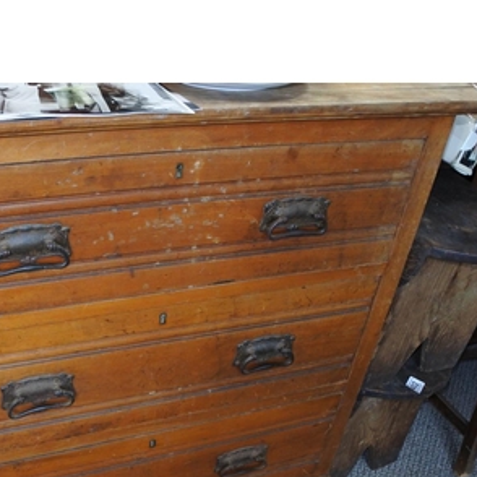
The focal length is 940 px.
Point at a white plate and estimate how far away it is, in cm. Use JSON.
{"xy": [237, 86], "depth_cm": 129.7}
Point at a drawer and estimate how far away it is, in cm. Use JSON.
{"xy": [122, 174], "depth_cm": 127.4}
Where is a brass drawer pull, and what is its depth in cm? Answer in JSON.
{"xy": [26, 249], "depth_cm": 127.8}
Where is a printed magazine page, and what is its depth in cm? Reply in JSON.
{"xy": [68, 99], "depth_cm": 124.3}
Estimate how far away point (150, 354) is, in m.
1.489
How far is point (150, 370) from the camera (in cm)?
151.2
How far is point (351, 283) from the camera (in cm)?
154.8
